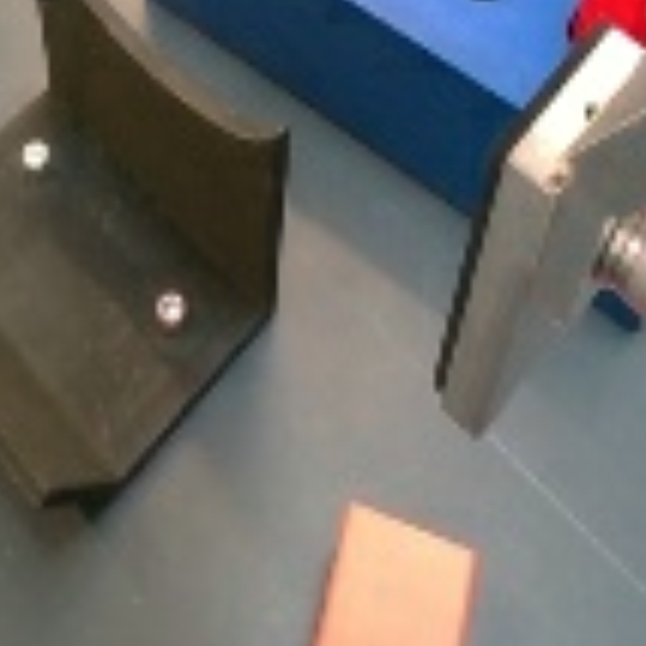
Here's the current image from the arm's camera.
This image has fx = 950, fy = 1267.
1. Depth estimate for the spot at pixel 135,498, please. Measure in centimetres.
I'd estimate 30.9 centimetres.
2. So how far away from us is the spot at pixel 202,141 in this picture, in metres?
0.310 metres, roughly.
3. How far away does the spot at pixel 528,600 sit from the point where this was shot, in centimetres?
Depth: 30.9 centimetres.
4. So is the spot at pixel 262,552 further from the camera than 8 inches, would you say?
yep
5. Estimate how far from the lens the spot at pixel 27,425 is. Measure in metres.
Roughly 0.286 metres.
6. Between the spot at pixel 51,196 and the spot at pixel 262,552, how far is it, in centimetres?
About 13.1 centimetres apart.
